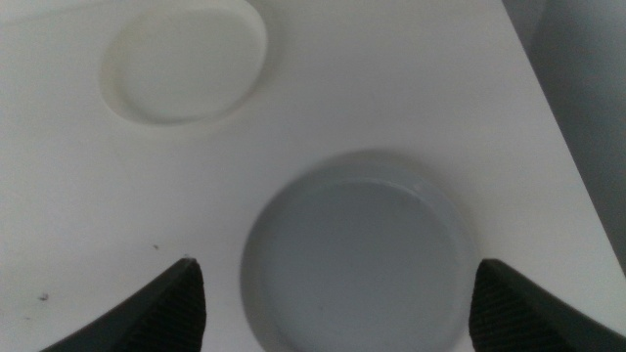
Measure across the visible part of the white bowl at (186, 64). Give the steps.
True size ≈ 18.0 cm
Opposite edges: (102, 62), (264, 62)
Apparent size = 264 - 102 = 162 px
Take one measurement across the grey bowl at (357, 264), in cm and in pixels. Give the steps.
True size ≈ 19.0 cm
Opposite edges: (244, 251), (477, 251)
Apparent size = 477 - 244 = 233 px
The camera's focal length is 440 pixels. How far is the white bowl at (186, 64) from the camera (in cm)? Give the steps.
Distance from the camera = focal length * true size / apparent size = 440 * 18.0 / 162 = 48.9 cm
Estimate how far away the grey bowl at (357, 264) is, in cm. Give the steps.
Distance from the camera = focal length * true size / apparent size = 440 * 19.0 / 233 = 35.9 cm
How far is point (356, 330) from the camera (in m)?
0.34
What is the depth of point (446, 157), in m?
0.40
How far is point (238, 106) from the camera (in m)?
0.44
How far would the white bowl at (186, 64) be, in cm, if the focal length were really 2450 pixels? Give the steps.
Distance from the camera = focal length * true size / apparent size = 2450 * 18.0 / 162 = 272.2 cm
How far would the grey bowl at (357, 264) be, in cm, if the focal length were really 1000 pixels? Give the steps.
Distance from the camera = focal length * true size / apparent size = 1000 * 19.0 / 233 = 81.5 cm
